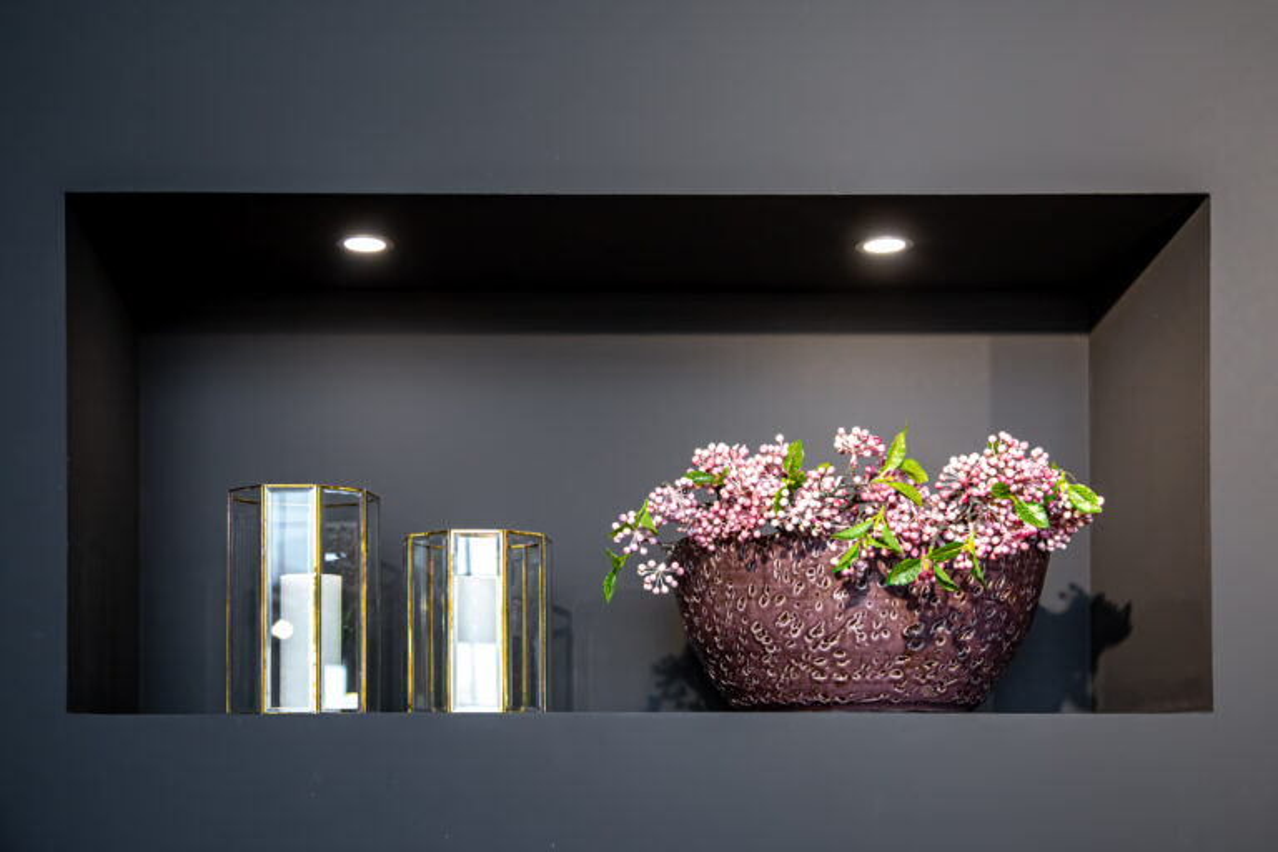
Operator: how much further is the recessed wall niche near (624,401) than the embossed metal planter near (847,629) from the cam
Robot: 0.28 m
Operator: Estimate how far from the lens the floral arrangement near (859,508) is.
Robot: 1.79 m
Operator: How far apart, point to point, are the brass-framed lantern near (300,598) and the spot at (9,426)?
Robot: 0.28 m
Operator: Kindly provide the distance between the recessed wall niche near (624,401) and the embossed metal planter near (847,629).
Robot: 0.39 m
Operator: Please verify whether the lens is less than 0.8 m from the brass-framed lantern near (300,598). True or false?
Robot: false
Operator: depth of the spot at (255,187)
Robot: 1.80 m
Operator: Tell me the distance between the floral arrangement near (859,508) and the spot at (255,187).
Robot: 0.57 m
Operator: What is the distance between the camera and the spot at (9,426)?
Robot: 1.77 m
